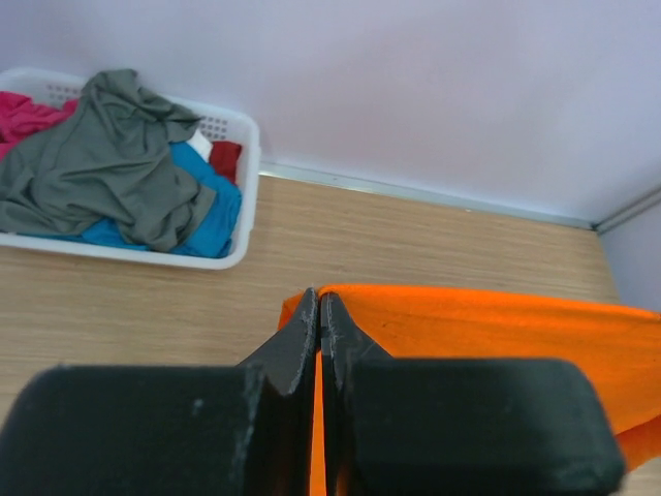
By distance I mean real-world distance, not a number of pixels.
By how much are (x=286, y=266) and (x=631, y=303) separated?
0.74 metres

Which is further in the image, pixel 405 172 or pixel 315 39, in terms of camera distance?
pixel 405 172

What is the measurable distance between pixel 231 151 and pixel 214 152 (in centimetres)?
2.7

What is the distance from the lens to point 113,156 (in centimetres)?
48.5

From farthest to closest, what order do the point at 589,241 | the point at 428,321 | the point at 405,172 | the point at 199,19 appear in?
the point at 589,241, the point at 405,172, the point at 199,19, the point at 428,321

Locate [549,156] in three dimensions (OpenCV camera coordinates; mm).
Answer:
(396, -170, 729)

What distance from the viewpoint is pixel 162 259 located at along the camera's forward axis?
0.48 meters

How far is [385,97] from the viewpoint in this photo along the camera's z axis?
607 millimetres

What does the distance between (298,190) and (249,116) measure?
15.0 cm

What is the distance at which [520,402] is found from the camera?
32 mm

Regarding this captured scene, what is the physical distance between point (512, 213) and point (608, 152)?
0.667 ft

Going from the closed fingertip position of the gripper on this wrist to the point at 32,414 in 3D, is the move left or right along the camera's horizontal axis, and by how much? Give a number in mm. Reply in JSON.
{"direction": "left", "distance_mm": 20}

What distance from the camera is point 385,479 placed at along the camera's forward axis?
3.0 cm

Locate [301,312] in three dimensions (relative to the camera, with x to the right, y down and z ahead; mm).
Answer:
(-9, 18, 120)

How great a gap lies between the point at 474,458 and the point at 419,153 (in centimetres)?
72.9

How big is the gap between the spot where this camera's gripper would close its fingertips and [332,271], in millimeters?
515

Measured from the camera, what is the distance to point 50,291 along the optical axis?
1.729 ft

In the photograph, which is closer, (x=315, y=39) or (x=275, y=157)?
(x=315, y=39)

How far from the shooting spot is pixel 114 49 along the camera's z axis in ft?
1.74

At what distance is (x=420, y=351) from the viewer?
0.19 metres

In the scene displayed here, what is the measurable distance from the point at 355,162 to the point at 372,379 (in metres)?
0.73

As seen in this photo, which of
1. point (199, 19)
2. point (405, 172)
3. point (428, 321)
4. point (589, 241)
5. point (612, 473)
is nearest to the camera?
point (612, 473)

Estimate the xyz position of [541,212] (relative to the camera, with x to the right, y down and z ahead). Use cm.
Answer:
(46.2, -8.3, 88.5)

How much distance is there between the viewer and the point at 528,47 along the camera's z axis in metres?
0.53

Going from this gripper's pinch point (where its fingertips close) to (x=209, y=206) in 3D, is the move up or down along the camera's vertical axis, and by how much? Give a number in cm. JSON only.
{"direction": "up", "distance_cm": 7.8}

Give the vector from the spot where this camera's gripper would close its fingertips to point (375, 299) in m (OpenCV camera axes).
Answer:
(0.021, 0.002, 0.016)

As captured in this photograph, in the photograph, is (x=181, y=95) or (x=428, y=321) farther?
(x=181, y=95)
